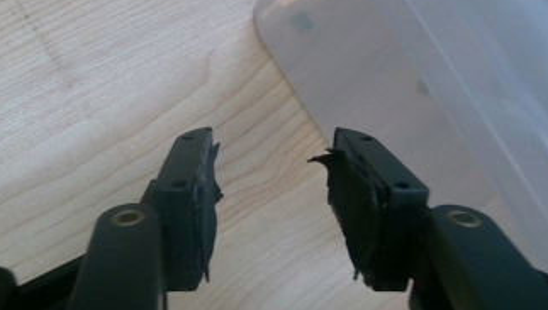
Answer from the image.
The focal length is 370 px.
measured depth of the spot at pixel 119,234 (cm) = 6.7
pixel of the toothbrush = can't see any toothbrush
